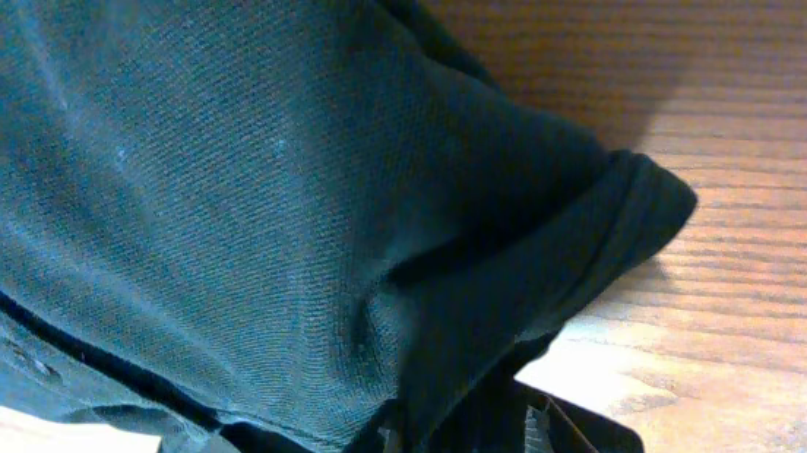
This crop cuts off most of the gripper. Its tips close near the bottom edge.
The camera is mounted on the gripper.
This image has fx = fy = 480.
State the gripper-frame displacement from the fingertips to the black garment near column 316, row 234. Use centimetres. left by 2.8 centimeters, then up by 3.8 centimeters, then forward by 1.3 centimeters
